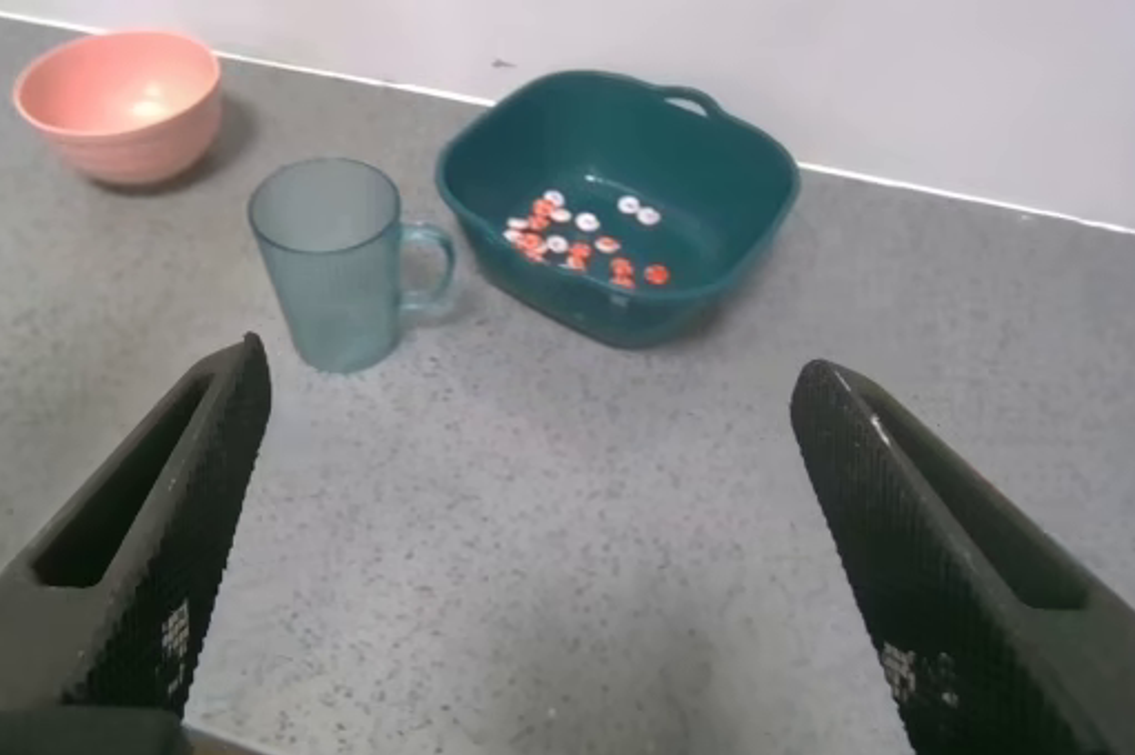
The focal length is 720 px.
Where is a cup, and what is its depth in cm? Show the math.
Pixel: (329, 263)
Edge pixels: (260, 183), (399, 321)
Size in pixels = sqrt((399 - 260)**2 + (321 - 183)**2) = 196 px
Actual size ~ 11.4 cm
Distance from the camera = focal length * actual size / size in pixels = 720 * 11.4 / 196 = 41.9 cm
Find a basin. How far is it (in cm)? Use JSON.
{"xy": [738, 165], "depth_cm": 51.4}
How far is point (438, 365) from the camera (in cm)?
47.4
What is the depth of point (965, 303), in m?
0.52
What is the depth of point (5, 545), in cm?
38.6
